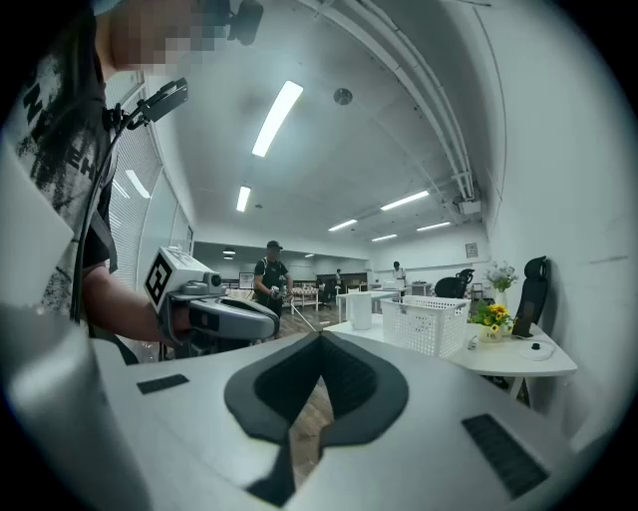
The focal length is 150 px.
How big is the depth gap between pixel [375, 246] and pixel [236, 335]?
roughly 20.5 ft
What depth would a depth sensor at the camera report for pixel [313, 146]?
roughly 8.7 ft
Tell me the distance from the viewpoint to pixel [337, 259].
roughly 20.8 ft
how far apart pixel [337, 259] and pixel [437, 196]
roughly 14.2 ft
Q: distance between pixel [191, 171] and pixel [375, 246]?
roughly 22.6 ft
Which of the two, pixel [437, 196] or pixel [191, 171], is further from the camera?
pixel [437, 196]
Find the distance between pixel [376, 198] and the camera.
roughly 15.0 ft
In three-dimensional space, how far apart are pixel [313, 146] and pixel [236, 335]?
roughly 11.2 ft
